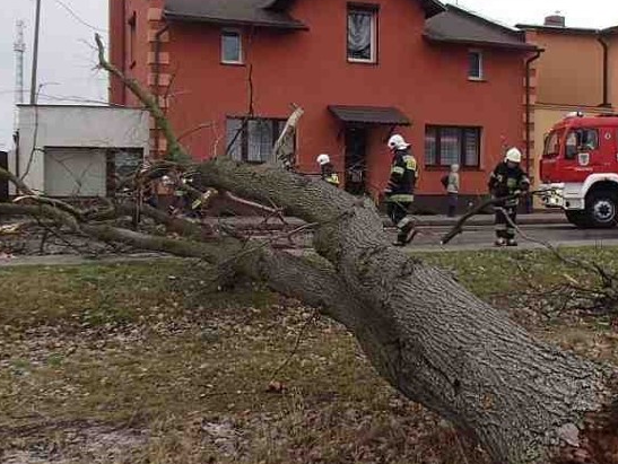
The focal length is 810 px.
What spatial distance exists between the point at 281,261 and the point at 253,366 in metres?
0.87

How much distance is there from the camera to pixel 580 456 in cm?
340

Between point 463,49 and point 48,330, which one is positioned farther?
point 463,49

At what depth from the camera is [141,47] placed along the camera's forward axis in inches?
867

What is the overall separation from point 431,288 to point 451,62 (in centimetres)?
1916

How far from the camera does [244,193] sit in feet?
24.4

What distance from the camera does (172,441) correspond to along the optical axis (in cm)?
483

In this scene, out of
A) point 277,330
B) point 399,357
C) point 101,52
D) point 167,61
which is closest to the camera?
point 399,357

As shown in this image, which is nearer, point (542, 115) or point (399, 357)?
point (399, 357)

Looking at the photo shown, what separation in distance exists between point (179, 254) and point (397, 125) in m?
14.6

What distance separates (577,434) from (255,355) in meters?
3.77

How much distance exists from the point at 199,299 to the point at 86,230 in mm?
1474

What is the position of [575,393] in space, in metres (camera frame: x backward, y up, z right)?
(-3.73, -0.75, 1.23)

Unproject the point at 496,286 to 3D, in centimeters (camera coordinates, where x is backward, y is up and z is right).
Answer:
(-923, -62, 214)

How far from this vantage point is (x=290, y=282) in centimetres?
620

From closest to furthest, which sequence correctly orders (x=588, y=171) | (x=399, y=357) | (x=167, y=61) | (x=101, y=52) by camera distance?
(x=399, y=357), (x=101, y=52), (x=588, y=171), (x=167, y=61)

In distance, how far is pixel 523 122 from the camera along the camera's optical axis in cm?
2369

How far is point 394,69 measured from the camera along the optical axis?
22.4 meters

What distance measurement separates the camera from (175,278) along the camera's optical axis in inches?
353

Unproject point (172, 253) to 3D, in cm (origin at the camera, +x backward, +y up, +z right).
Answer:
(-815, -21, -135)

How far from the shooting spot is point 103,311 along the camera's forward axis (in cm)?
818

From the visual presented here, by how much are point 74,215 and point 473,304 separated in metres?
5.66

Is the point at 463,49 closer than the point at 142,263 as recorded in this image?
No
